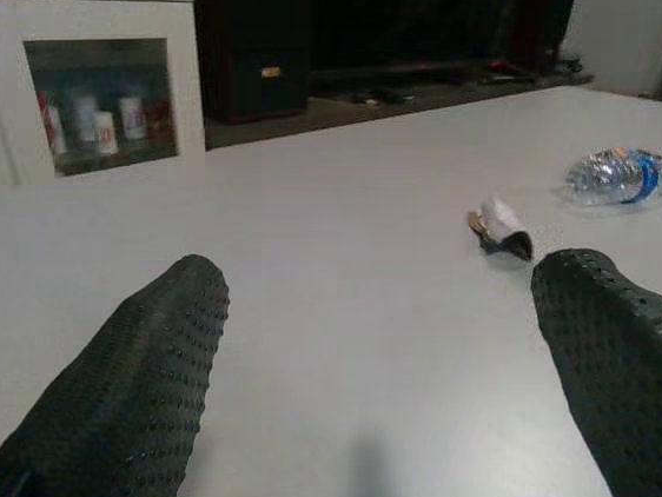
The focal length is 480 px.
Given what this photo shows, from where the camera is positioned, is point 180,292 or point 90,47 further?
point 90,47

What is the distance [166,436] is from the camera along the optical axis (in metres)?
0.070

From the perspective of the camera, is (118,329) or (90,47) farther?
(90,47)

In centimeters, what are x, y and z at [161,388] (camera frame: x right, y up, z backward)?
(-2.4, -2.0, -6.8)

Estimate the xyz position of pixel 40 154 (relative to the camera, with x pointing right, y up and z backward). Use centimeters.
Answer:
(-50.3, 16.2, -83.5)

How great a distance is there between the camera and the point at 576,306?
0.084 meters

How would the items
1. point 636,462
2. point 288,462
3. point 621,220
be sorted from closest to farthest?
point 636,462 → point 288,462 → point 621,220

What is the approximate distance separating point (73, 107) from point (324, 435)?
88.5 centimetres

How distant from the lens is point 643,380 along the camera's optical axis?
0.065 meters

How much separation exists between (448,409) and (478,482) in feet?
0.136

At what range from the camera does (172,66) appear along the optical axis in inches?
35.89

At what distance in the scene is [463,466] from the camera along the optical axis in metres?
0.216

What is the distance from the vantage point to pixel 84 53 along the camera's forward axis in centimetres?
85.1

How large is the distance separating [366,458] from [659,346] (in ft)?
0.585

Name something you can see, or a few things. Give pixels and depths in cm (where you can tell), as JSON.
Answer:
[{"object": "small scrap", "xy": [502, 227], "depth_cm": 38.7}, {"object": "clear plastic bottle", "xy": [620, 176]}]

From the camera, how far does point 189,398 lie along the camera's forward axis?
0.079 metres

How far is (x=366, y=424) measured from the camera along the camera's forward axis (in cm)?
23.5
